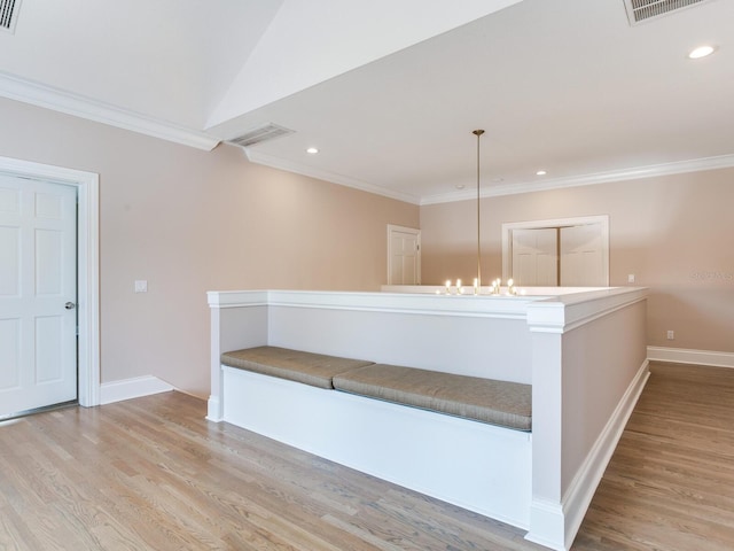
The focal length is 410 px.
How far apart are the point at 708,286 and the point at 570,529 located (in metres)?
5.17

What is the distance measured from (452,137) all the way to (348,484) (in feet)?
11.9

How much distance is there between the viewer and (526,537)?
1.82 metres

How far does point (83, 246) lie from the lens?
3.70 meters

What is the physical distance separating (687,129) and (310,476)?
490 cm

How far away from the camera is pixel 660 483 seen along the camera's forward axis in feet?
7.66

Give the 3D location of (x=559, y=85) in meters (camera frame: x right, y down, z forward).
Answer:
(1.53, -1.51, 3.27)

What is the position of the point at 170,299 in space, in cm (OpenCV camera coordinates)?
(-205, 24, 428)

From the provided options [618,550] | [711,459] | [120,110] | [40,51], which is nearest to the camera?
[618,550]

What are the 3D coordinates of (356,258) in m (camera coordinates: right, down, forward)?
(-0.18, -0.27, 6.72)

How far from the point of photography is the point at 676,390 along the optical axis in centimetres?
423

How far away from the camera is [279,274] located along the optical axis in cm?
548

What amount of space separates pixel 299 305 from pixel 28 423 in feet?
7.57

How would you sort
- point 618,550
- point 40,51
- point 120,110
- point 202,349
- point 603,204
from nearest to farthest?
point 618,550, point 40,51, point 120,110, point 202,349, point 603,204

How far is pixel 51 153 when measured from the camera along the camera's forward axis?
3.49m

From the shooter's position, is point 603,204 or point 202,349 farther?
point 603,204

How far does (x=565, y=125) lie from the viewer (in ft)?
13.6

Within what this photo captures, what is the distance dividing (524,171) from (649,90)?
8.43 feet

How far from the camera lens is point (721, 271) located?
5.34 m

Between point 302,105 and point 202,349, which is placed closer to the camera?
point 302,105

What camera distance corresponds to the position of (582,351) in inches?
83.1

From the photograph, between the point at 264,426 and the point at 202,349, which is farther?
the point at 202,349

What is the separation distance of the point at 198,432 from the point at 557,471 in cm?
248
